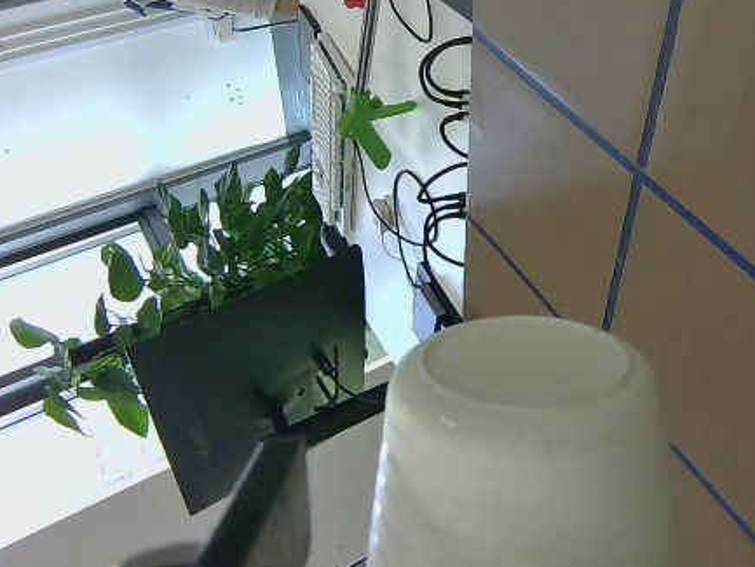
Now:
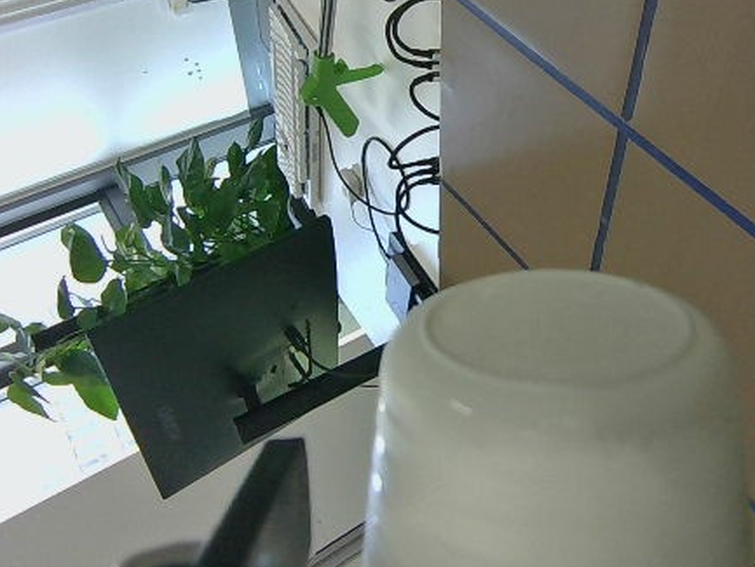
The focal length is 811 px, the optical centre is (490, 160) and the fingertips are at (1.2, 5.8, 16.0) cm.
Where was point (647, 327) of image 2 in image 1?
[595, 363]
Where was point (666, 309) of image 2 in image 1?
[613, 350]
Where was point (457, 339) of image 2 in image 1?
[447, 369]
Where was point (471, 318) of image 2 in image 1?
[460, 353]
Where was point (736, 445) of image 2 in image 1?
[664, 456]
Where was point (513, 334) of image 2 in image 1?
[488, 366]
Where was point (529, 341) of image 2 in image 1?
[500, 372]
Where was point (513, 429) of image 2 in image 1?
[481, 442]
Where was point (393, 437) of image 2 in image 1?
[394, 442]
